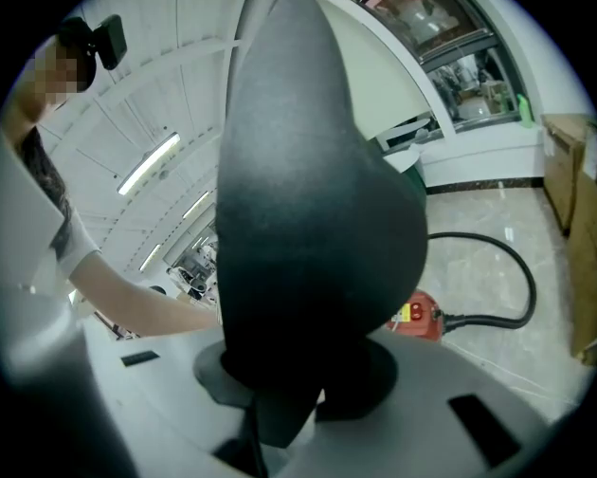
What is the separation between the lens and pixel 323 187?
61 mm

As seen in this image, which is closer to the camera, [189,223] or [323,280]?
[323,280]

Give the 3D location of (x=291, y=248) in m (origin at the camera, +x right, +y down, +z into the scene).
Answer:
(-0.003, 0.004, 0.062)

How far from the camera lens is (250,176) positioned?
61 mm

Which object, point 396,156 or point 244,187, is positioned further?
point 396,156

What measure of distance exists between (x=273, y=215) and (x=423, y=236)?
7.9 centimetres

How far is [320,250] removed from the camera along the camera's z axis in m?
0.06

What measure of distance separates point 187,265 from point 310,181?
7.08 meters

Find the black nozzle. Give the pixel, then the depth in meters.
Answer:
[317,207], 0.061 meters

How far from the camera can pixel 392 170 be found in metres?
0.06

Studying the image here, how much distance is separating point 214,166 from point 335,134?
4798mm

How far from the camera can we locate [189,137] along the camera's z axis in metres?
1.96

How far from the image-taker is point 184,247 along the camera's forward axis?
4949 mm

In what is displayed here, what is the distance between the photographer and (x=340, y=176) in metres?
0.06

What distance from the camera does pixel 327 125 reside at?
0.196 ft

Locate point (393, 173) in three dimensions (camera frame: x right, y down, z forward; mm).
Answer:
(49, -34, 62)

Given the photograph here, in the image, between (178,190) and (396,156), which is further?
(178,190)
